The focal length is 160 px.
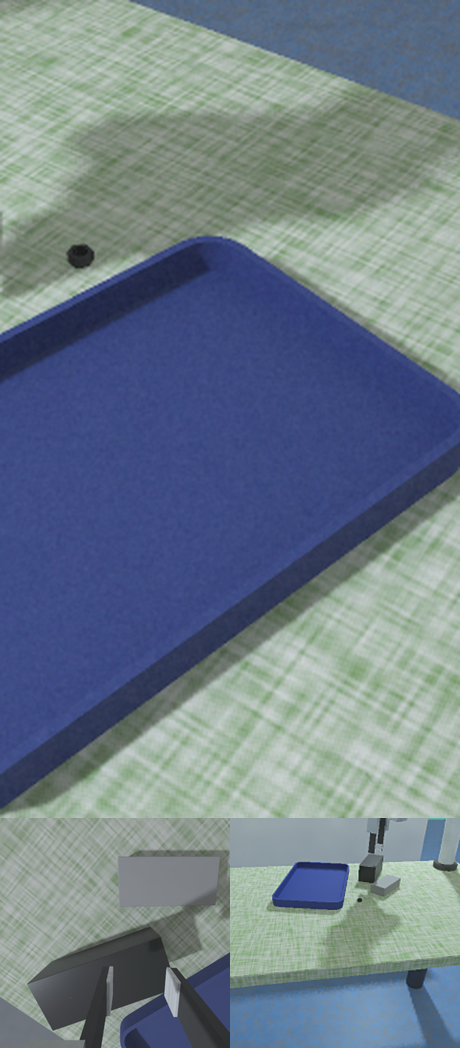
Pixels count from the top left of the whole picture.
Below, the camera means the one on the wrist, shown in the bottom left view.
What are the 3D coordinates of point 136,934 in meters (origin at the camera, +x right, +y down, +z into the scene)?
(0.025, 0.002, 0.180)

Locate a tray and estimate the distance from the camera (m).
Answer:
(227, 996), 0.207 m

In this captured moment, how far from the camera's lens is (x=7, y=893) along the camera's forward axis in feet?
0.63

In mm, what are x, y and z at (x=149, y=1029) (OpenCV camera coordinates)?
(49, 136, 221)

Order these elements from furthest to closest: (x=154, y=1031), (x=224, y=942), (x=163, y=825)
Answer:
(x=154, y=1031) > (x=224, y=942) > (x=163, y=825)

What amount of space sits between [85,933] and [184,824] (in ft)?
0.55

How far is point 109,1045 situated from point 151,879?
0.23m

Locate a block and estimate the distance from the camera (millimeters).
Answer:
[82, 972], 150 millimeters

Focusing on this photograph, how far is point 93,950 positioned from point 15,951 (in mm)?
100

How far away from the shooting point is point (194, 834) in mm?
170

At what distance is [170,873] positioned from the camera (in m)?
0.15

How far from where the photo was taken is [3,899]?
0.634 feet

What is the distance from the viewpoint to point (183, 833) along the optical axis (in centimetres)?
17.0

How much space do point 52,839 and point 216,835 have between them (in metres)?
0.18

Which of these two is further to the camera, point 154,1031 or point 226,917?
point 154,1031

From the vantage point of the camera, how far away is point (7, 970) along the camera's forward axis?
212 millimetres

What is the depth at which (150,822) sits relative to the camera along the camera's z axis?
0.17m

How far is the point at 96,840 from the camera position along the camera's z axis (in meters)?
0.18

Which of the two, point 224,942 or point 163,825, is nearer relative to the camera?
point 163,825
